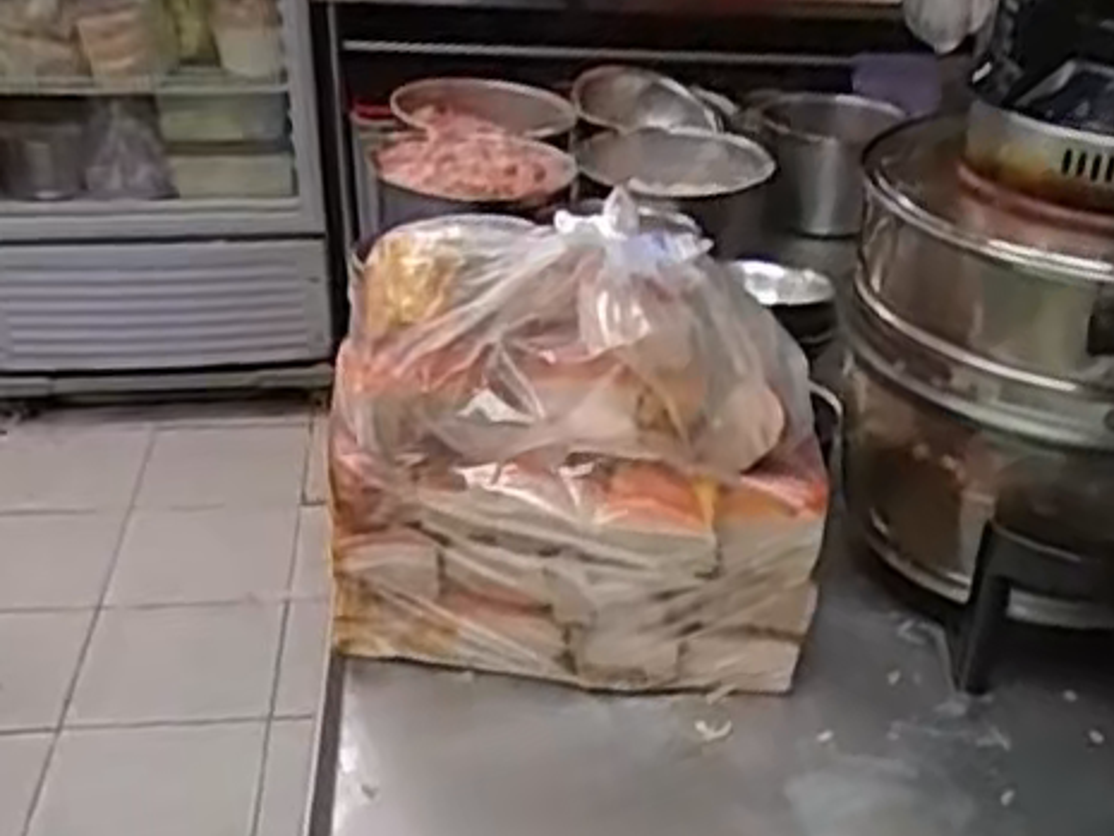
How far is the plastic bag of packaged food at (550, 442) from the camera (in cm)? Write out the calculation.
Edges: (616, 190), (616, 691)
Actual span ~ 31.3 cm
Span in the image = 691 - 190 = 501 px
Focal length ~ 1420 px
Distance = focal length * actual span / span in the image = 1420 * 31.3 / 501 = 88.7 cm
